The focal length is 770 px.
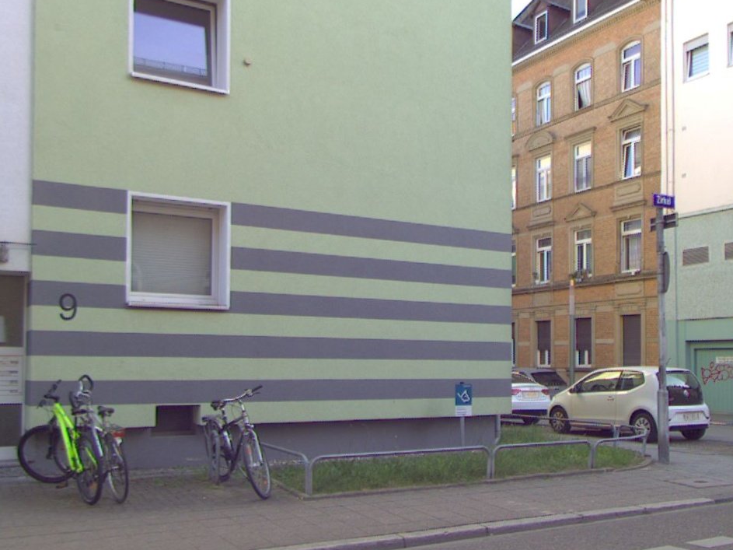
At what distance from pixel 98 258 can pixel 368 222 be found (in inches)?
151

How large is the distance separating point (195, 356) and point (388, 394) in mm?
2926

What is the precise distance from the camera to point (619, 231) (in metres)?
28.4

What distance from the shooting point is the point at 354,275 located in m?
11.0

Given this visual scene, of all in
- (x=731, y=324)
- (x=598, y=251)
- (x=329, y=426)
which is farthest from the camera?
(x=598, y=251)

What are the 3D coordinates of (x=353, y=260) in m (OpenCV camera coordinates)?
(-0.18, -0.20, 11.01)

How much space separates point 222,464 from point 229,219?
3051mm

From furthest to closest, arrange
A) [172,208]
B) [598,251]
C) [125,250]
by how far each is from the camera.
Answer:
[598,251] > [172,208] > [125,250]

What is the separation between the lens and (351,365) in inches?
426

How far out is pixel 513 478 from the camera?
912 cm

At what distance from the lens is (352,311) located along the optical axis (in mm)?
10904

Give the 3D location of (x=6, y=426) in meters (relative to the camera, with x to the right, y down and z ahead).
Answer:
(-4.25, 1.73, 9.04)

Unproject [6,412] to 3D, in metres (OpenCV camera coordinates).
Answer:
(-4.23, 1.56, 9.01)

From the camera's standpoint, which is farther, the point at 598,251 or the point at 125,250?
the point at 598,251

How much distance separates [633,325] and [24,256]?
23099 millimetres

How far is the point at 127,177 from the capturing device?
31.4 feet

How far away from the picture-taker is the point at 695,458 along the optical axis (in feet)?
36.6

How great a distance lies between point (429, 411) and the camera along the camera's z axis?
11.6 meters

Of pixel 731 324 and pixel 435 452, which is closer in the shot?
pixel 435 452

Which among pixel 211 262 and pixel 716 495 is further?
pixel 211 262

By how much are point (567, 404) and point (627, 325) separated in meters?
12.1

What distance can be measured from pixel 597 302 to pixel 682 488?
2069 centimetres

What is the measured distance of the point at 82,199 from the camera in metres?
9.31
